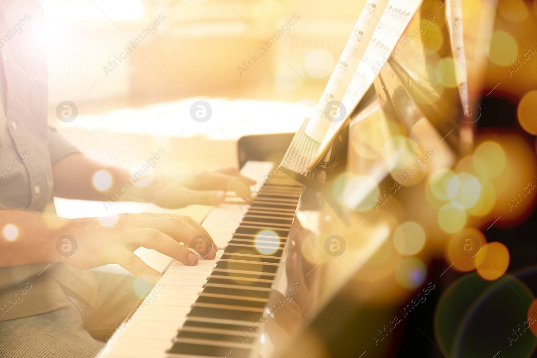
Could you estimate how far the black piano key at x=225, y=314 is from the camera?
approximately 674 mm
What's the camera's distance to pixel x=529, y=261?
approximately 607 mm
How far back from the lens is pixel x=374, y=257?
approximately 601 mm
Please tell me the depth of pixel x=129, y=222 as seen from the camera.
approximately 815 mm
